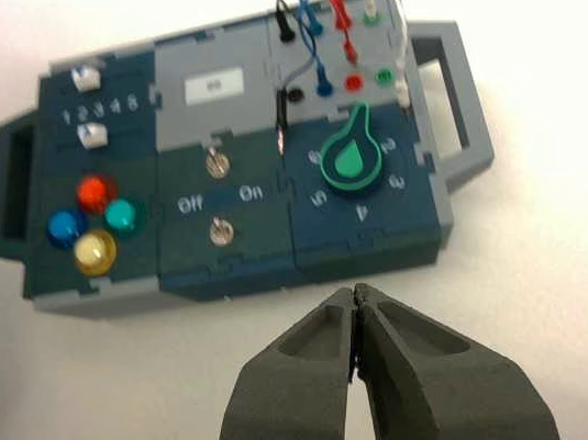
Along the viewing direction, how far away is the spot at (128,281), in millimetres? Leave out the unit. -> 341
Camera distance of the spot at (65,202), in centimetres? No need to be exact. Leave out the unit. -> 37
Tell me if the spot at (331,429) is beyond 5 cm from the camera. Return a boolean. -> true
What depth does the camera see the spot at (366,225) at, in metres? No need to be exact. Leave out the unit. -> 0.32
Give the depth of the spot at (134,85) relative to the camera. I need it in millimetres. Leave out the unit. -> 397
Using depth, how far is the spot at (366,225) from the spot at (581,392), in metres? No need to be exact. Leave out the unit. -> 0.20
